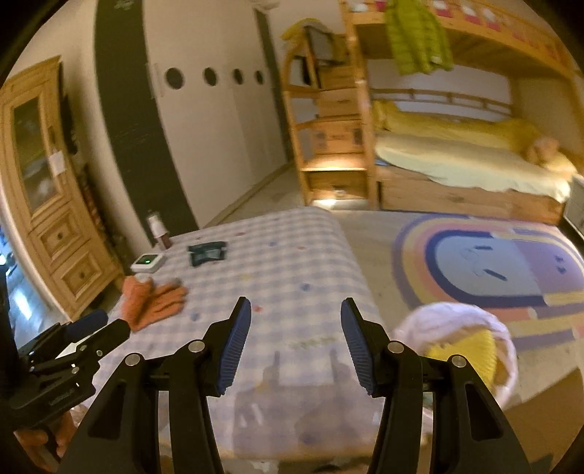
pixel <291, 176> distance to camera: 2.226 m
measured depth of pixel <170, 183>: 1.143 m
pixel <283, 105> range from camera: 2.265 m
lens-to-pixel <233, 93> distance: 1.507 m
